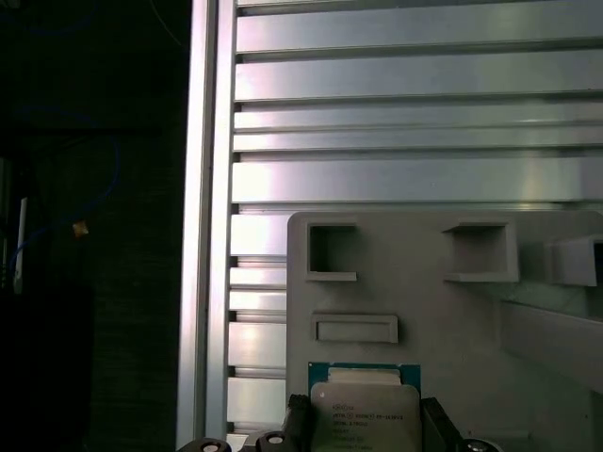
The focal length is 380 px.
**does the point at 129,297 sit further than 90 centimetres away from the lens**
yes

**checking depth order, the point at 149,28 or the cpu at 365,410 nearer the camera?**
the cpu at 365,410

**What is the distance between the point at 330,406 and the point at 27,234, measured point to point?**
141.3 centimetres

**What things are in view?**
A computer processor, a grey plastic fixture, silvery metal rails, a thin blue cable and black gripper fingers.

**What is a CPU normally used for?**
Running a computer's instructions

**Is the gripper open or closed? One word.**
Closed

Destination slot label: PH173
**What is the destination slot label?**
PH173

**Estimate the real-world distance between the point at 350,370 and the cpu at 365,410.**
1.9 centimetres

